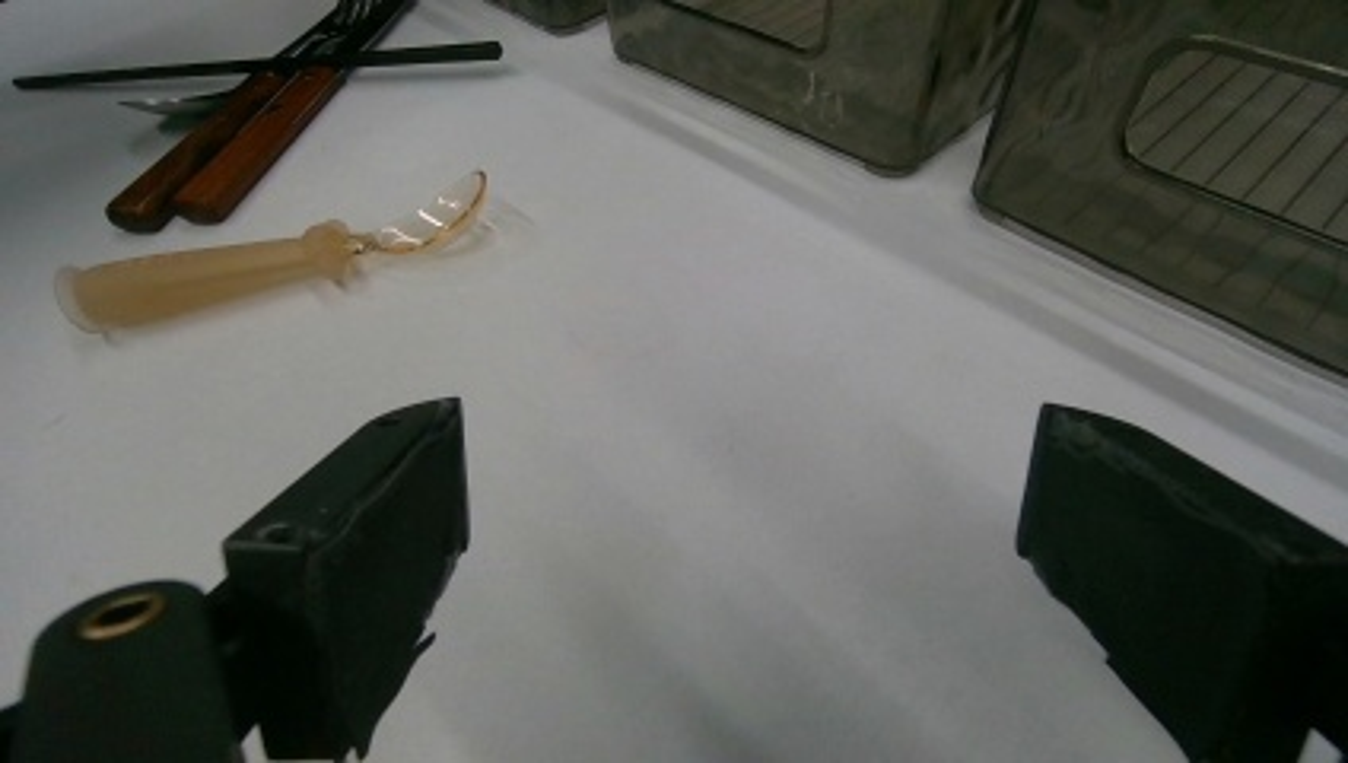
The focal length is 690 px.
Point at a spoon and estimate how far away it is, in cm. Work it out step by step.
Location: (119, 294)
Endpoints: (63, 307), (477, 210)
Span in the image = sqrt((477 - 63)^2 + (307 - 210)^2) = 425 px
True span: about 12.3 cm
Depth = focal length * true span / span in the image = 690 * 12.3 / 425 = 20.0 cm
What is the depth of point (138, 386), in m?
0.196
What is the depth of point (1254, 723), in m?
0.062
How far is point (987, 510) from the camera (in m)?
0.149
